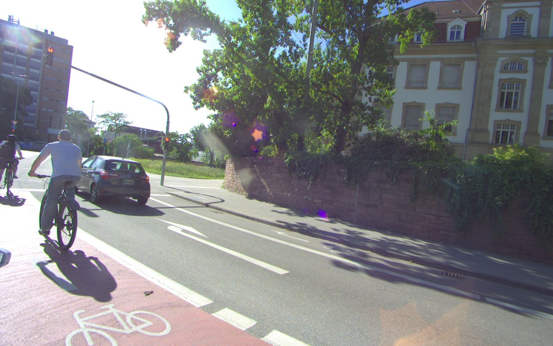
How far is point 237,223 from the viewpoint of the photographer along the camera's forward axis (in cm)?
909

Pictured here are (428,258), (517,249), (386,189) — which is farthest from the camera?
(386,189)

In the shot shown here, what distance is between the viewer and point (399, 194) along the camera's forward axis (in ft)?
33.3

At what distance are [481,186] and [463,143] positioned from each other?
22.3 meters

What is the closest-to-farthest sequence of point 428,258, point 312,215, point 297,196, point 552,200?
point 428,258, point 552,200, point 312,215, point 297,196

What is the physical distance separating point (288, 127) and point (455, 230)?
804 cm

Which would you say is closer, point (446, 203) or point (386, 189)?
point (446, 203)

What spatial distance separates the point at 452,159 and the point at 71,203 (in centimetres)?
1059

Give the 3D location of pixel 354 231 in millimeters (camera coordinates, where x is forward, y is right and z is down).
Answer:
(9582, 2573, 1653)

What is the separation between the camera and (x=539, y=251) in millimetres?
7922

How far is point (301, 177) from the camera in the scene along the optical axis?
13.4 m

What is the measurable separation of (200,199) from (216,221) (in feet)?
16.3

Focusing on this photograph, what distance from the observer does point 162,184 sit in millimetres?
19113

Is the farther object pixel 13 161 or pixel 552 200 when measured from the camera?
pixel 13 161

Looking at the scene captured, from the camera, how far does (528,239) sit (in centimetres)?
806

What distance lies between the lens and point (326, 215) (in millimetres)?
12174

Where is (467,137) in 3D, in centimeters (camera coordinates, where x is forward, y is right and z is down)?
(2713, 1807, -400)

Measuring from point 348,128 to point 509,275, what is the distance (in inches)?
462

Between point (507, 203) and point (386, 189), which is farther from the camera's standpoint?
point (386, 189)

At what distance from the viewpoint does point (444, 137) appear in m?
11.2

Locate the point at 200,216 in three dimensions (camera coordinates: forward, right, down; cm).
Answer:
(945, -256, 116)

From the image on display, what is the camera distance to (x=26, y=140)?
78.2 metres

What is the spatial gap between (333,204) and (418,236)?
3496mm
